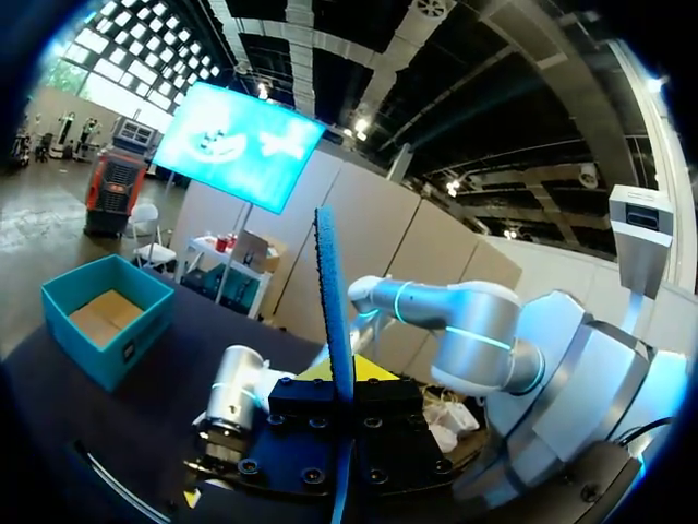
**Question:** Depth estimate for the spot at pixel (x=305, y=159), please. Give it in feet.
**Answer:** about 4.3ft

**Question:** Please determine whether the spot at pixel (x=450, y=347) is closer to the camera than the spot at pixel (x=243, y=311). True or false?
**Answer:** true

**Question:** Is the spot at pixel (x=298, y=162) less than 5.8ft out from the lens? True or false?
**Answer:** true

**Question:** Checking: how far is the spot at pixel (x=366, y=199) from my camera right now (feet)?
**Answer:** about 6.8ft

**Question:** Determine whether the spot at pixel (x=346, y=401) is located at a distance greater than 0.4ft from the camera. True or false?
**Answer:** false

**Question:** Determine the distance from the spot at pixel (x=346, y=401) to the spot at pixel (x=298, y=162). Give it in feet.
**Answer:** about 4.8ft

**Question:** how far the spot at pixel (x=243, y=311) from the spot at pixel (x=249, y=340)
Give it in feet.
**Answer:** about 3.7ft

